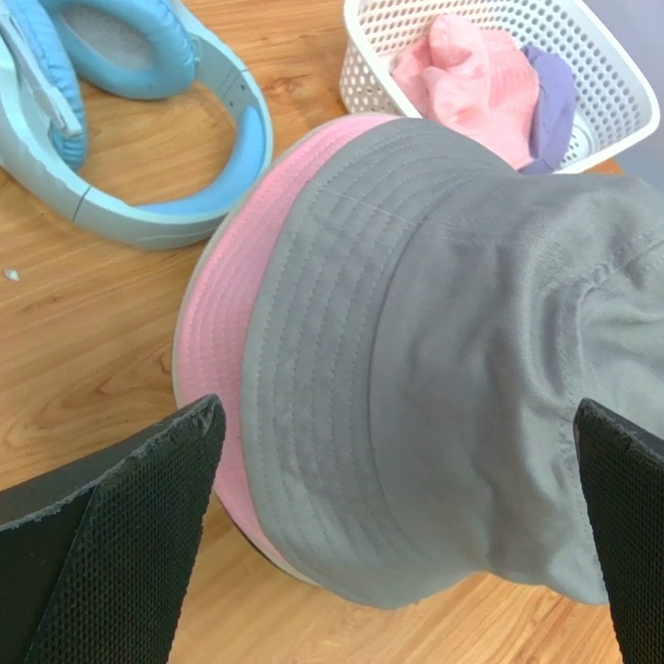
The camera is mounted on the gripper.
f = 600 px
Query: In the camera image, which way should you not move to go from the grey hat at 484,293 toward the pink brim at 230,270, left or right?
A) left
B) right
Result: B
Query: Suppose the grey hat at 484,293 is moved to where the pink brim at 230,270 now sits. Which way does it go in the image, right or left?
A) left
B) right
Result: A
